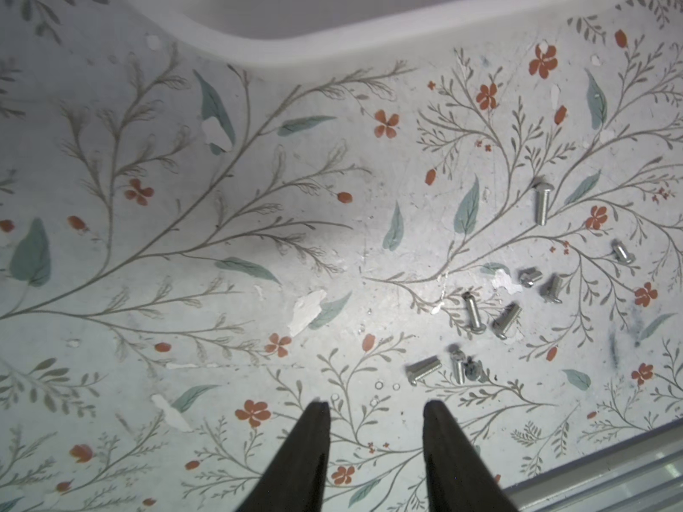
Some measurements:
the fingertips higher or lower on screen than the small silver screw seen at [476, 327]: Lower
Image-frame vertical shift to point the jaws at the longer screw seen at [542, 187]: Up
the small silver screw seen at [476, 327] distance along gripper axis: 0.078 m
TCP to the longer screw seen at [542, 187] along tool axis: 0.100 m
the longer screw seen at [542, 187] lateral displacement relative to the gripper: Right: 0.091 m
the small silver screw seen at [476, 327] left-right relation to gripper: Right
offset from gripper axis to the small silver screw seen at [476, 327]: Right: 0.058 m and down: 0.030 m
